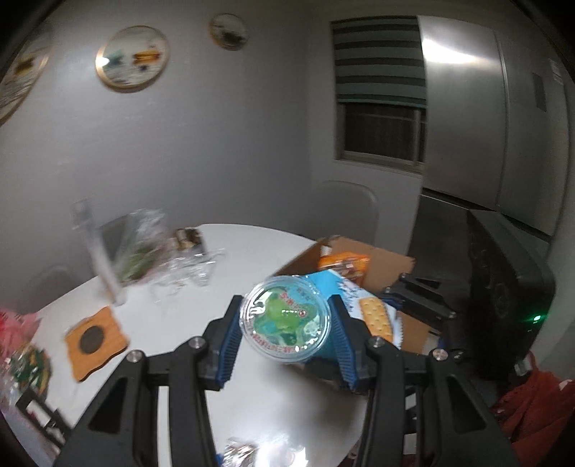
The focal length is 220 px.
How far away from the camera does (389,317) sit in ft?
0.500

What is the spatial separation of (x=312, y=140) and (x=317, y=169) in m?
0.283

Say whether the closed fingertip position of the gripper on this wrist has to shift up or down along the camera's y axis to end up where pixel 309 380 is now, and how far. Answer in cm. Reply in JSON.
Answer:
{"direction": "down", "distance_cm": 19.4}

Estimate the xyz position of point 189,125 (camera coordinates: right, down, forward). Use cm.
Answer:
(-55.8, -67.7, 104.6)

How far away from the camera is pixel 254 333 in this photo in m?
0.100

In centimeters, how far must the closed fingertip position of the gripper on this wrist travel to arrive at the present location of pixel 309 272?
22.3

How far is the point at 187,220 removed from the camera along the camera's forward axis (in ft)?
4.111

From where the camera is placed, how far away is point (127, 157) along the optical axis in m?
0.838

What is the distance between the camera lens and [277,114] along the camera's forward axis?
152.8 centimetres

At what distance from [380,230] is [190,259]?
181.3cm

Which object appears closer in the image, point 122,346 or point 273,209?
point 122,346

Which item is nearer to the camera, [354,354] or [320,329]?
[354,354]

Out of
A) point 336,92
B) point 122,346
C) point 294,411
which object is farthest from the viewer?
point 336,92

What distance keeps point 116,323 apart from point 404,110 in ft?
7.155

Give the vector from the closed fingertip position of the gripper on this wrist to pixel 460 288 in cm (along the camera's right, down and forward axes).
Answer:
(15.1, 0.5, 1.3)

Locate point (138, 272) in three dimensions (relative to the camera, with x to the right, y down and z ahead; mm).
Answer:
(-431, 87, 536)

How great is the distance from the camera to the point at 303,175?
2047 millimetres

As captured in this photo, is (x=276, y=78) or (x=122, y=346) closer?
(x=122, y=346)

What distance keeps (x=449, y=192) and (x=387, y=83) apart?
114.3 centimetres

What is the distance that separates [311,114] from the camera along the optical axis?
70.88 inches

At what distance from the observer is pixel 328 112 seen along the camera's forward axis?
1704mm

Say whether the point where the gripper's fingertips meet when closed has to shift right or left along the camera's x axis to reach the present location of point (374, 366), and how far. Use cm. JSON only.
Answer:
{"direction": "right", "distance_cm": 3.3}

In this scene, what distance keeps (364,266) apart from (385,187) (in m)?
1.670

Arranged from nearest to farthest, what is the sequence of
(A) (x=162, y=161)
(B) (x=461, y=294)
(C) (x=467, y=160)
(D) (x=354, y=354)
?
(D) (x=354, y=354) < (B) (x=461, y=294) < (C) (x=467, y=160) < (A) (x=162, y=161)

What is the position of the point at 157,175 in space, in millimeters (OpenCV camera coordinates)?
(-700, -370, 1008)

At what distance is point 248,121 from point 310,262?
1374mm

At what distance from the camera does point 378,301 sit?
159 mm
